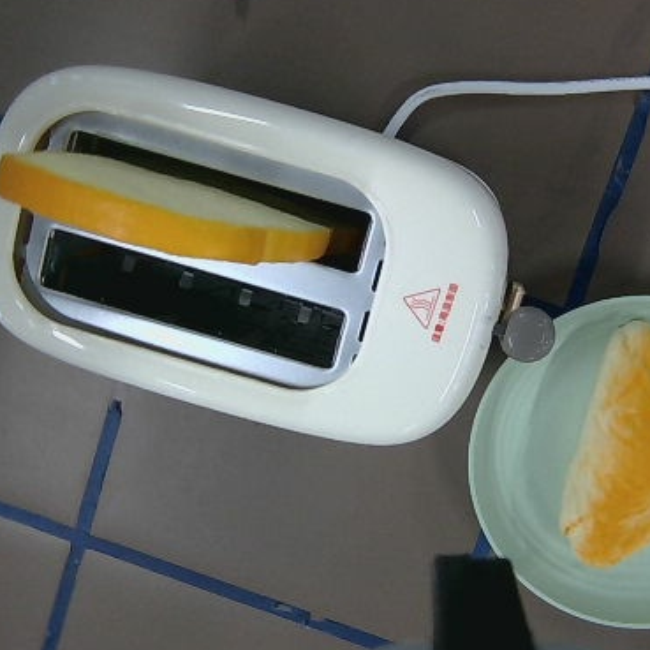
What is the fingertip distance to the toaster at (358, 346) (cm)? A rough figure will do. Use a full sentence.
The separation between the fingertips and the toaster measures 19 centimeters.
